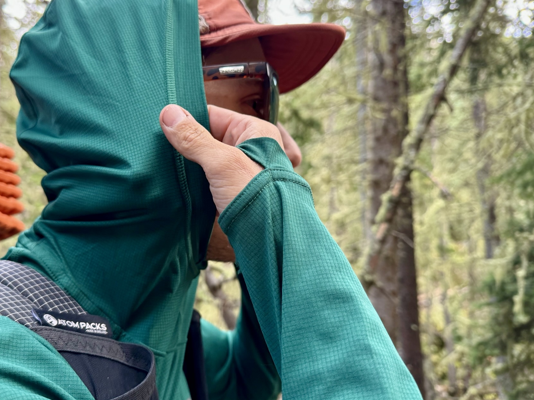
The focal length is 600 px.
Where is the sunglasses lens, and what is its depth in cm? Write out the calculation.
Pixel: (274, 96)
Edge pixels: (272, 68), (274, 123)
Size in the image = sqrt((274 - 272)^2 + (123 - 68)^2) = 55 px
True size ≈ 5.1 cm
Distance from the camera = focal length * true size / size in the image = 600 * 5.1 / 55 = 55.6 cm
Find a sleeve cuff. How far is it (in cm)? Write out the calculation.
Pixel: (261, 180)
Edge pixels: (222, 229), (281, 147)
Size in the image = sqrt((281 - 222)^2 + (229 - 147)^2) = 101 px
True size ≈ 7.3 cm
Distance from the camera = focal length * true size / size in the image = 600 * 7.3 / 101 = 43.4 cm
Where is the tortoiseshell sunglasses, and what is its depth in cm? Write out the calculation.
Pixel: (254, 73)
Edge pixels: (205, 65), (278, 101)
Size in the image = sqrt((278 - 205)^2 + (101 - 65)^2) = 81 px
True size ≈ 7.4 cm
Distance from the camera = focal length * true size / size in the image = 600 * 7.4 / 81 = 54.8 cm
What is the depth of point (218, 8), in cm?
55.5
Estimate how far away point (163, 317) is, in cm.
50.9
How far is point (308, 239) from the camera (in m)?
0.42
